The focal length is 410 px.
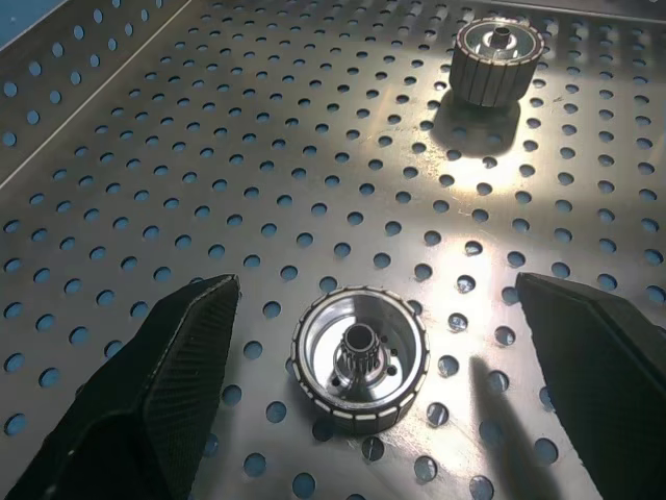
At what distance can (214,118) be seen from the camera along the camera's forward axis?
18.5 cm

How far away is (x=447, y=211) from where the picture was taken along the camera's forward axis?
15.2 centimetres

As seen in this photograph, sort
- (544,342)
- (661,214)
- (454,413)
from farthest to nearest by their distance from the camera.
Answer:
(661,214) → (454,413) → (544,342)

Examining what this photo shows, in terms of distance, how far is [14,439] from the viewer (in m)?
0.12

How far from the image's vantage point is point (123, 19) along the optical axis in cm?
20.3

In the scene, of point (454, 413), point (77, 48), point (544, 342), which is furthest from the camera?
point (77, 48)

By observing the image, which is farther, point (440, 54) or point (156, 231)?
point (440, 54)

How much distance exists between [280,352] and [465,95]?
0.445 feet

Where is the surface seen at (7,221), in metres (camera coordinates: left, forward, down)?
(0.128, 0.158, -0.011)

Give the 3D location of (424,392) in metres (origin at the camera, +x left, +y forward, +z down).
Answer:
(-0.027, 0.117, 0.041)

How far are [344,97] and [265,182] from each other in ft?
0.20

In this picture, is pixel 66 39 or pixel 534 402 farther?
pixel 66 39

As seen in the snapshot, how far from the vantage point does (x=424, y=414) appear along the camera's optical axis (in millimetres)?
114

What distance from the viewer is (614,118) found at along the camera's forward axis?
0.577ft

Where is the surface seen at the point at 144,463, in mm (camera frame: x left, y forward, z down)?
(28, 60, 32)

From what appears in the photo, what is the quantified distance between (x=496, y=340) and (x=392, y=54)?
15.2cm

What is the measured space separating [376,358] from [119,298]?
0.09 meters

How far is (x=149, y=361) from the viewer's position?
0.06 m

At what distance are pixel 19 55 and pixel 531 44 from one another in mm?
209

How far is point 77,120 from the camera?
189 mm

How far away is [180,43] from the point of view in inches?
8.67

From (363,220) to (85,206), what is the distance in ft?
0.36
